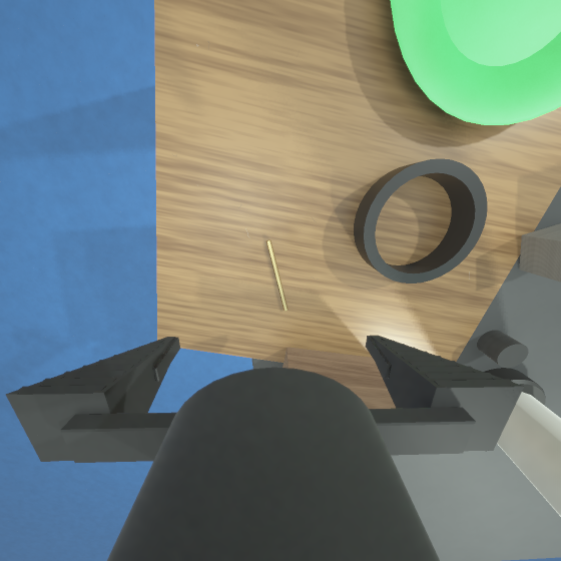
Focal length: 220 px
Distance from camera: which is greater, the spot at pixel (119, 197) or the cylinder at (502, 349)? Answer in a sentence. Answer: The spot at pixel (119, 197) is farther.
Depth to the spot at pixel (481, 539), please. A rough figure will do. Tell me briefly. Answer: 39 cm from the camera.
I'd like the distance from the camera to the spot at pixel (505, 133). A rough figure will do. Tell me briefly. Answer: 17 cm or so.
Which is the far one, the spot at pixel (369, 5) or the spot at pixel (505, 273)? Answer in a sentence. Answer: The spot at pixel (505, 273) is deeper.
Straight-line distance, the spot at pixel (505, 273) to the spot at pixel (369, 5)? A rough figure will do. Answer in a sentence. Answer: It's about 24 cm.
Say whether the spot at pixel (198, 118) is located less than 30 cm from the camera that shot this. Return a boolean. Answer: true
